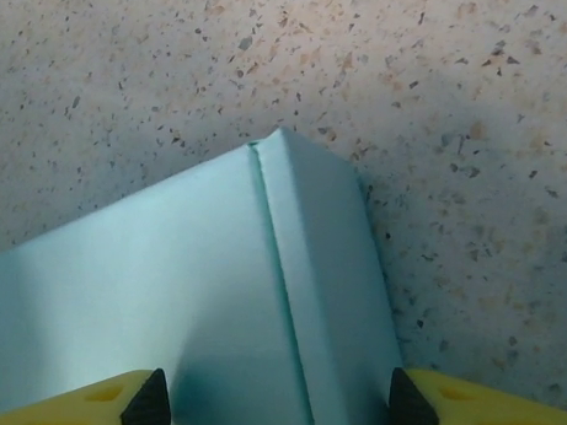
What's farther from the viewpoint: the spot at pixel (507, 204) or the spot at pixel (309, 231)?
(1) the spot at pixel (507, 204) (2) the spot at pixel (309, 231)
1

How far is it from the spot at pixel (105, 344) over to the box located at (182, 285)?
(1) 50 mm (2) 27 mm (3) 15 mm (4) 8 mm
2

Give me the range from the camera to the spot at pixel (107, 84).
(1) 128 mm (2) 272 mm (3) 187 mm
3

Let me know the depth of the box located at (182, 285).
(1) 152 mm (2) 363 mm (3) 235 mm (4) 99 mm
4

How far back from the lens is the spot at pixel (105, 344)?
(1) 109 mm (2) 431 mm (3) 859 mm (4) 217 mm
1

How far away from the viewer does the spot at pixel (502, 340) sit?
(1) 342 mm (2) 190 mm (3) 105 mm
3

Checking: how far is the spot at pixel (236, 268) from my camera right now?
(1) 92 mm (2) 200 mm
1

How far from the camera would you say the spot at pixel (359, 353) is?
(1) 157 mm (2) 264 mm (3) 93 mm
3

